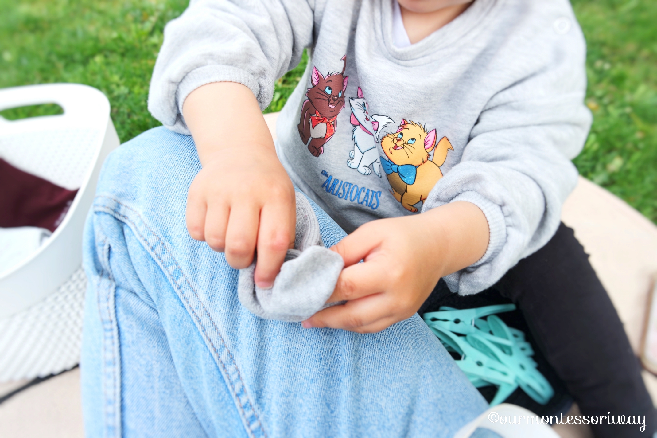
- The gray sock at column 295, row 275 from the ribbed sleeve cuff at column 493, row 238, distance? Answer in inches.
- Approx. 6.3 in
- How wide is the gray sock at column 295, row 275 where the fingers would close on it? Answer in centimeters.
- Approx. 6.3 cm
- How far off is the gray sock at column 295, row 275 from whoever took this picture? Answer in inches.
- Approx. 11.7 in
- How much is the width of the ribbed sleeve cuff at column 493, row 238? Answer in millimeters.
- Approx. 69 mm
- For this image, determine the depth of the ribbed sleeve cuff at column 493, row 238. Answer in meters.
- Approx. 0.376 m
